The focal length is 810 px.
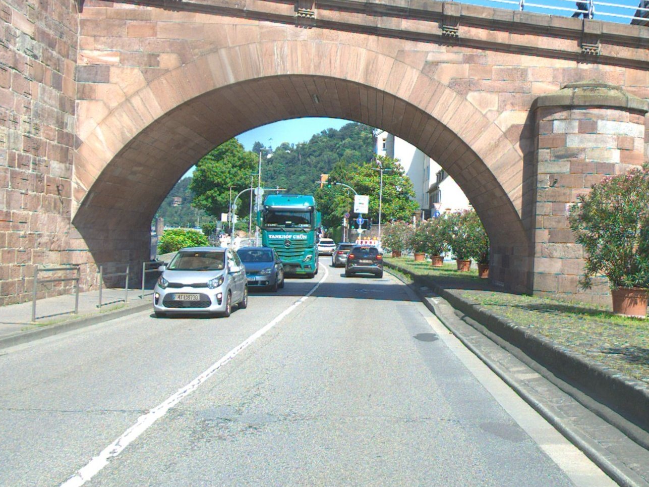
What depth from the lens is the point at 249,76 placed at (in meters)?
21.0

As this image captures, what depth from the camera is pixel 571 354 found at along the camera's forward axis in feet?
29.3

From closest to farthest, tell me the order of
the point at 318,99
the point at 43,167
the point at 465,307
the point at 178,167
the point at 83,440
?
the point at 83,440, the point at 465,307, the point at 43,167, the point at 318,99, the point at 178,167

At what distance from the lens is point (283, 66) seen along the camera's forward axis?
68.6ft

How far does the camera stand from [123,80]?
21155 mm

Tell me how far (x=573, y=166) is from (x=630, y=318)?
538cm

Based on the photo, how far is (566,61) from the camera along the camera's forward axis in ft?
67.0

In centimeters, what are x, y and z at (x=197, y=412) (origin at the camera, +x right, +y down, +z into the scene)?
(-116, 148, 755)

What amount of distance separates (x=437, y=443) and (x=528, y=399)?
226 centimetres

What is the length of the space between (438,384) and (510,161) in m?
12.2

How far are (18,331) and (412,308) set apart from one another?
10524mm

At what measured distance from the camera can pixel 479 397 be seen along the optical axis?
27.8 ft

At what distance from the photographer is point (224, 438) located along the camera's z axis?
669 cm

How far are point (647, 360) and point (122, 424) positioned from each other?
5.30m

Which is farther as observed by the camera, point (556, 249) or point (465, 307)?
point (556, 249)

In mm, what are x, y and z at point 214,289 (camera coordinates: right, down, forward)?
(-2354, 950, 17644)

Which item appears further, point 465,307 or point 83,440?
point 465,307

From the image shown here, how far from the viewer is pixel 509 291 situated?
21106mm

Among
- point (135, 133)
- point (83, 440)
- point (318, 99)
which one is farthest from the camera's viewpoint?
point (318, 99)

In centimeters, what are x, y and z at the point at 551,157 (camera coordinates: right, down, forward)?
(555, -200, 1963)

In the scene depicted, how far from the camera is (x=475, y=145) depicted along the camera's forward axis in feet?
67.4

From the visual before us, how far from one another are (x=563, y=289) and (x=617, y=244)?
4332 millimetres

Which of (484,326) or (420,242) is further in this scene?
(420,242)
